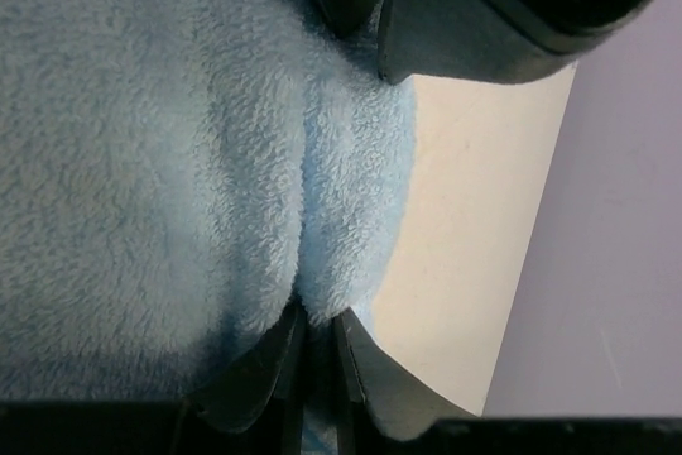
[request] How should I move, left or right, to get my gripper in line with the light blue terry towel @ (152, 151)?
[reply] left
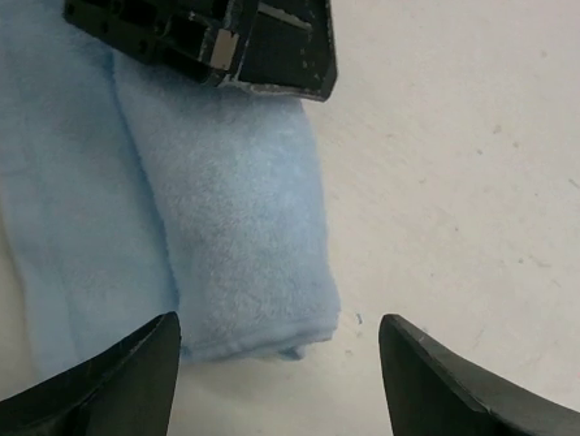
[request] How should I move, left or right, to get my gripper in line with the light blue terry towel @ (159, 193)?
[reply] left
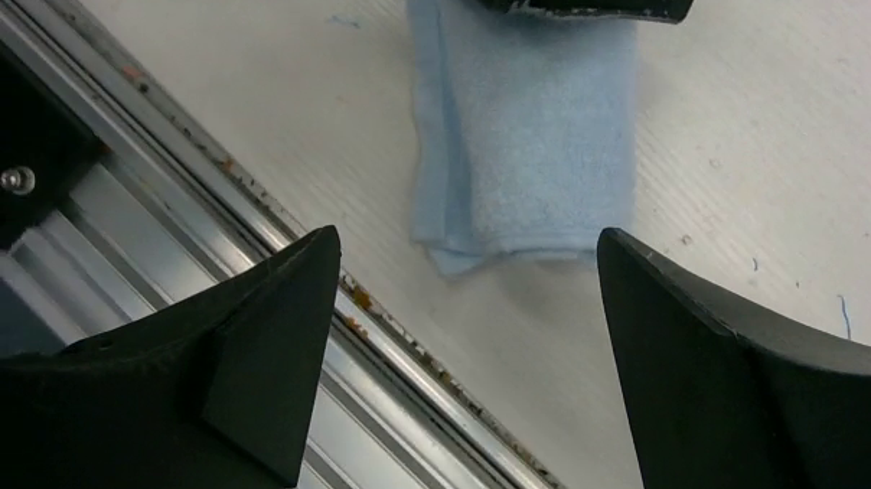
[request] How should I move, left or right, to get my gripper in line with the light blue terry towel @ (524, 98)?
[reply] right
